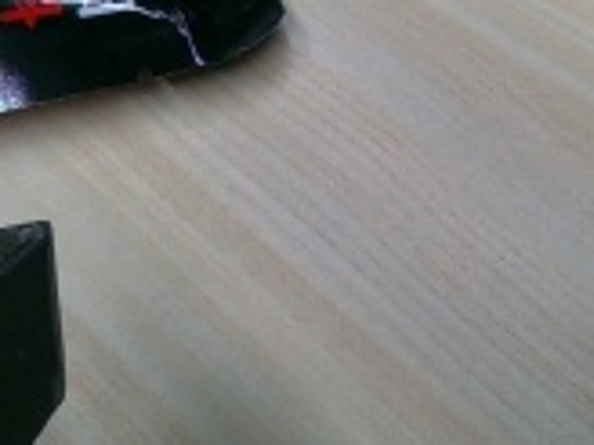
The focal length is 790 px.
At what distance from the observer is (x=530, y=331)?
0.378ft

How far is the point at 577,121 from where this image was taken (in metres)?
0.128

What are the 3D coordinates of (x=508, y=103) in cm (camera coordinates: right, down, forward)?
(3.6, -2.0, 13.1)

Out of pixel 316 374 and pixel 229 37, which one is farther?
pixel 229 37

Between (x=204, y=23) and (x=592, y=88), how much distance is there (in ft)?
0.222

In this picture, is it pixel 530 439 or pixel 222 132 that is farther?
pixel 222 132

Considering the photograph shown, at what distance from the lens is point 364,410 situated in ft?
0.370

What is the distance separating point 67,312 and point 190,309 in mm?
19

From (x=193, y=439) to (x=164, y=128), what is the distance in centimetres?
5.1

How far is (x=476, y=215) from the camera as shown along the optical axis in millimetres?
123

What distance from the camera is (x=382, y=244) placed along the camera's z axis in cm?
12.3

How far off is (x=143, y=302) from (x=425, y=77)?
0.196 feet

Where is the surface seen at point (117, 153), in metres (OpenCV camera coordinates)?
(-0.029, -0.012, 0.133)

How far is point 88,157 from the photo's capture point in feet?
0.437

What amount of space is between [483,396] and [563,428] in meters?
0.012

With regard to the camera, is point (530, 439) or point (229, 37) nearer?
point (530, 439)

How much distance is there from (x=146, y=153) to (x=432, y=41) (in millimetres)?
53

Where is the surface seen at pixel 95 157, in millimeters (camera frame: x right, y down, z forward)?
(-33, -11, 133)

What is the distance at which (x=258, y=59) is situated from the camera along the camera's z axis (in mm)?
138

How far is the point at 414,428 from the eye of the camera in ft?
0.364

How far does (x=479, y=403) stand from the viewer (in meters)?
0.112
